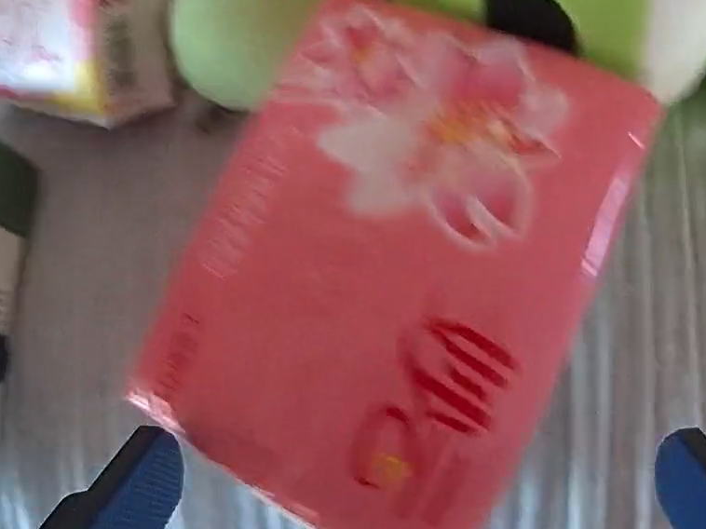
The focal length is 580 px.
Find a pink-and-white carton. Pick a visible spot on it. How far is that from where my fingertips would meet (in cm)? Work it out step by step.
Where the fingertips would meet: at (425, 422), depth ≈ 12.9 cm
Pink-and-white carton: at (382, 285), depth ≈ 11.2 cm
Forward = object depth - fingertip depth = 11.2 - 12.9 = -1.7 cm
Right of the fingertips ≈ -0.9 cm
Down from the fingertips ≈ -3.2 cm
Distance = √(forward² + right² + down²) = √((-1.7)² + (-0.9)² + (-3.2)²) = 3.7 cm
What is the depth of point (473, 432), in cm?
10.7
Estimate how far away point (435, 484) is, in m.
0.105
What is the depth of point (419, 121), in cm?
11.8
